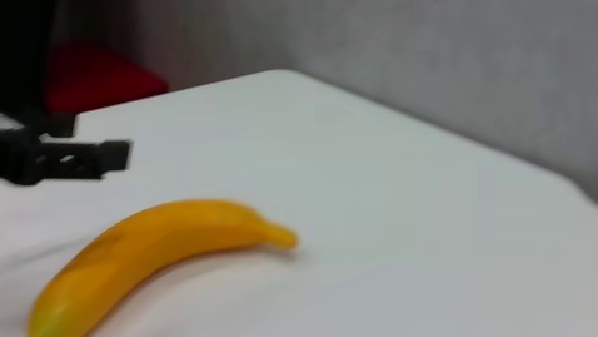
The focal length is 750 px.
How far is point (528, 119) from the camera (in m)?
0.664
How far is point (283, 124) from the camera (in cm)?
76.9
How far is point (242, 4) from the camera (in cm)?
103.4
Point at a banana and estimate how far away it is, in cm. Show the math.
Location: (173, 232)
Edges: (32, 312), (257, 211)
Size in pixels = sqrt((257 - 32)^2 + (312 - 211)^2) = 247 px
Physical size: about 16.5 cm
Distance = focal length * physical size / size in pixels = 750 * 16.5 / 247 = 50.1 cm
